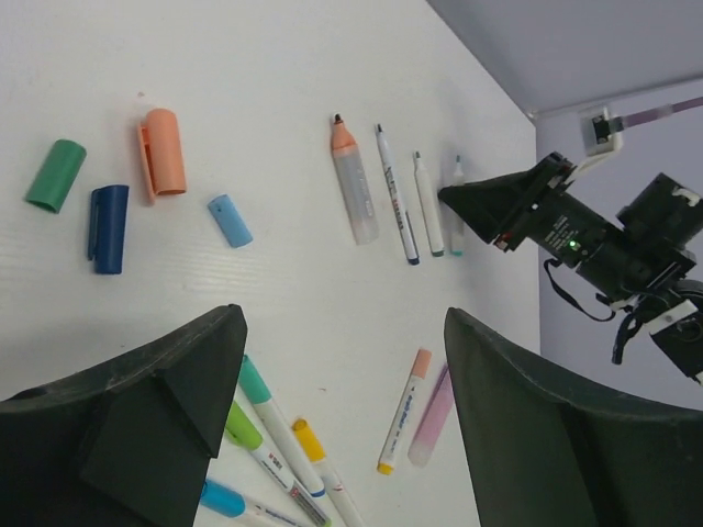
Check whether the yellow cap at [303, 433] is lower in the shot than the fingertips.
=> Yes
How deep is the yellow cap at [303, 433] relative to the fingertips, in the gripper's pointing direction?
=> Approximately 0.5 in
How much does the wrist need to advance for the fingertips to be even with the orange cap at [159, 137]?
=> Approximately 3.7 in
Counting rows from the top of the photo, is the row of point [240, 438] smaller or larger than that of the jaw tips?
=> Larger
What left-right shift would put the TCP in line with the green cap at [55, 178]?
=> 4.8 in to the left
